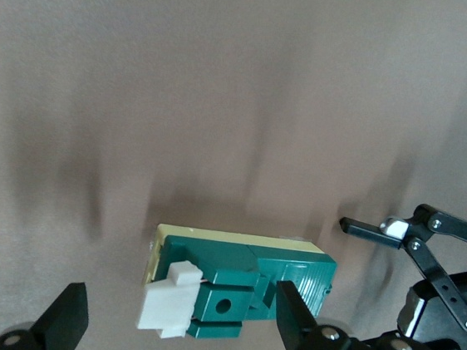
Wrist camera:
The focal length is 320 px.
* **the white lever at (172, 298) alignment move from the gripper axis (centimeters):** left 0.4, down 0.1
